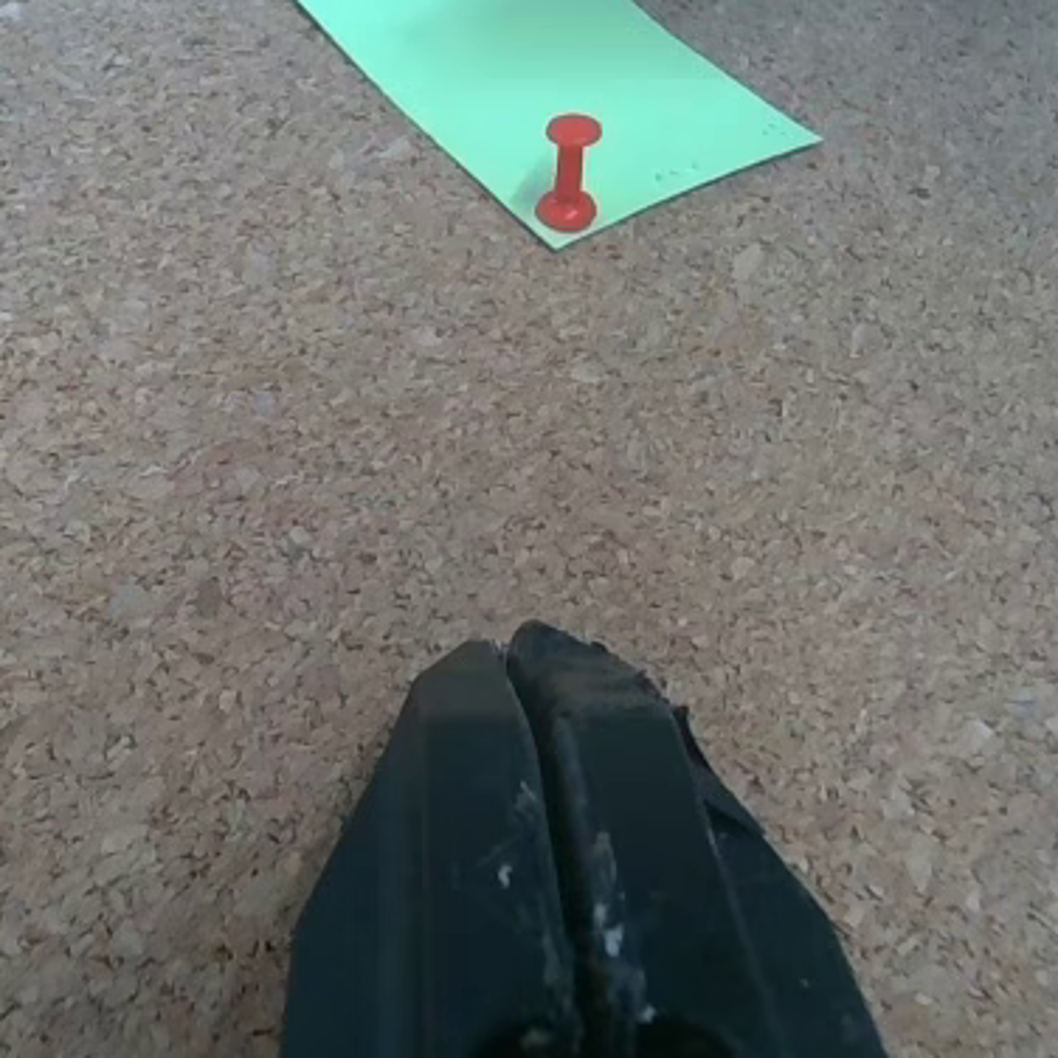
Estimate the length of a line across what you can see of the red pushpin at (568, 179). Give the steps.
Physical size ~ 1.5 cm
Opposite edges: (565, 232), (573, 114)
Size in the image = sqrt((573 - 565)**2 + (232 - 114)**2) = 118 px
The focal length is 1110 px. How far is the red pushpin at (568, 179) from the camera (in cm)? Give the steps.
Distance from the camera = focal length * physical size / size in the image = 1110 * 1.5 / 118 = 14.1 cm
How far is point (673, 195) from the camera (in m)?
0.151
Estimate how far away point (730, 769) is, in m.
0.104
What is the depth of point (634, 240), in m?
0.145
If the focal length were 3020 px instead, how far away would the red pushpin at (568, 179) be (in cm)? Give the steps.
Distance from the camera = focal length * physical size / size in the image = 3020 * 1.5 / 118 = 38.4 cm
